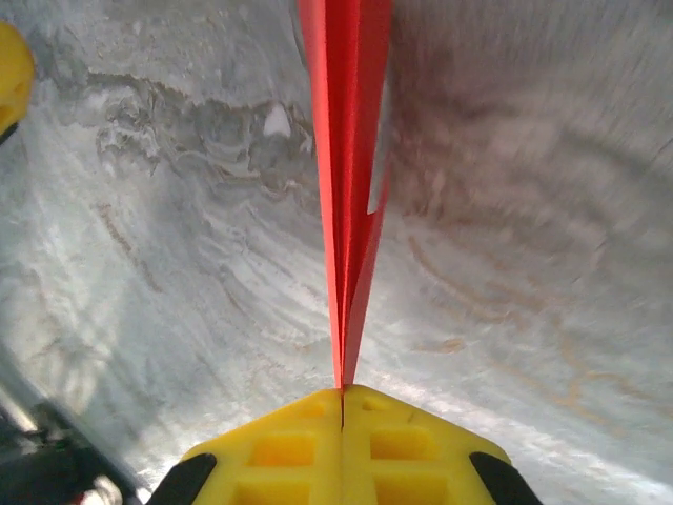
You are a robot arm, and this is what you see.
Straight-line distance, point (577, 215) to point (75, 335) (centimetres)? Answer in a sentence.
distance from point (577, 215) to point (75, 335) is roughly 45.0 cm
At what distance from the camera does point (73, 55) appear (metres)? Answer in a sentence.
The z-distance from the camera to point (73, 55) is 0.386 m.
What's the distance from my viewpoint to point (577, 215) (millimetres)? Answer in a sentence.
Along the camera's viewing axis, point (577, 215) is 147 mm out.
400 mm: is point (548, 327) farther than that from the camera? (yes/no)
no
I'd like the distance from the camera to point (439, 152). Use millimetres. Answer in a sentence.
From where the picture was taken, point (439, 152) is about 177 mm away.
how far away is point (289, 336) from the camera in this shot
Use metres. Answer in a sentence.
The range from the camera to point (289, 336) is 0.235 m.
